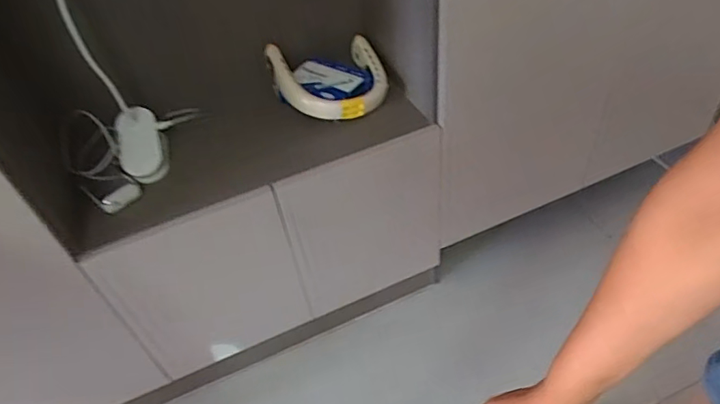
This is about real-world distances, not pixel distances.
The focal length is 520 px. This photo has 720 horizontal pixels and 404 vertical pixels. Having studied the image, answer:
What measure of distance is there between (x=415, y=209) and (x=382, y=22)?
1.222ft

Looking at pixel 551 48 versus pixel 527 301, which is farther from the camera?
pixel 527 301

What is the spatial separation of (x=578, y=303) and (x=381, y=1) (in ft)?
2.679

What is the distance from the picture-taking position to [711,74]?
1.189 meters

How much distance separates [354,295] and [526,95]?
0.543 meters

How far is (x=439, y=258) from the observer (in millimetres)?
1150

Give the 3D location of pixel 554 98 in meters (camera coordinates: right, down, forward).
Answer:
(0.409, -0.218, 1.102)

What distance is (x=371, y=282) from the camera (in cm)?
110.7

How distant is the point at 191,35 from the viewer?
0.901m

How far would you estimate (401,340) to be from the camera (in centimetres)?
123.7

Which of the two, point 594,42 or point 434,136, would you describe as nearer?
point 434,136

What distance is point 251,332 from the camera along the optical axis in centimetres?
103.5

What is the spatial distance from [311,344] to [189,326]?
0.333 metres

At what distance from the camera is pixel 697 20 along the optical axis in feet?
3.639

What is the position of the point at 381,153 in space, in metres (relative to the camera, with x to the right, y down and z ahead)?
(0.036, -0.082, 0.887)

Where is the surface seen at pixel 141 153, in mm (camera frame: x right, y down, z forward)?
(-368, -82, 883)

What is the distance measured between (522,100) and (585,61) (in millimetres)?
152

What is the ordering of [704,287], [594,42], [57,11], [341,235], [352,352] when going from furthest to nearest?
[352,352] → [594,42] → [341,235] → [57,11] → [704,287]

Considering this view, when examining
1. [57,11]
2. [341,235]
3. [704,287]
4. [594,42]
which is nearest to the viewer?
[704,287]

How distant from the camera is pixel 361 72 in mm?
975

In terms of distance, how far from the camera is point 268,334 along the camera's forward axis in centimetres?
107.0

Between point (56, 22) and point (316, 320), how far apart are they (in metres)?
0.722

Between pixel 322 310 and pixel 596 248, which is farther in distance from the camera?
pixel 596 248
